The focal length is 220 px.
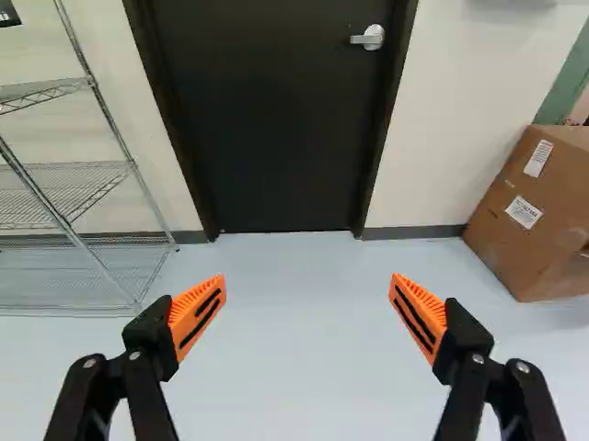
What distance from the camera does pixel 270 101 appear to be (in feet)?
3.375

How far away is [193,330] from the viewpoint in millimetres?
142

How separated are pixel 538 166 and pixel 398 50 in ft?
2.612

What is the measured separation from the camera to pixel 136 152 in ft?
3.651

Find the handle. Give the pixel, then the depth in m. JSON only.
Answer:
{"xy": [369, 38], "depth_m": 0.843}

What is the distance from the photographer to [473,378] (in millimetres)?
93

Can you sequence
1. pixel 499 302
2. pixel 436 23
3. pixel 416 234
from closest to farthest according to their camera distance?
1. pixel 436 23
2. pixel 499 302
3. pixel 416 234

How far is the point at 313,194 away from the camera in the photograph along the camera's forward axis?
133.7 centimetres

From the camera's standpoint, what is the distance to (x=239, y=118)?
1083mm

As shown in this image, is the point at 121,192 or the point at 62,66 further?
the point at 121,192

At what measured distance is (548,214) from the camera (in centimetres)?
90.3

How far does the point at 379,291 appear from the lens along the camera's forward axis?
3.726 feet

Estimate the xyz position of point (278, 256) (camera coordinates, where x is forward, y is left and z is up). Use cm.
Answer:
(133.4, 14.4, -15.9)

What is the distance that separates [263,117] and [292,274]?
82.9 cm

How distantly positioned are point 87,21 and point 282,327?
4.847ft

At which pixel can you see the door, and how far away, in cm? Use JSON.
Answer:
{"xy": [268, 118], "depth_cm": 108.1}

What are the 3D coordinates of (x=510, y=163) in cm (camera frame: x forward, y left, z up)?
(107.8, -104.3, 33.4)

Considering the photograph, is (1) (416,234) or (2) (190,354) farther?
(1) (416,234)

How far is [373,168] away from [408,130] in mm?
230
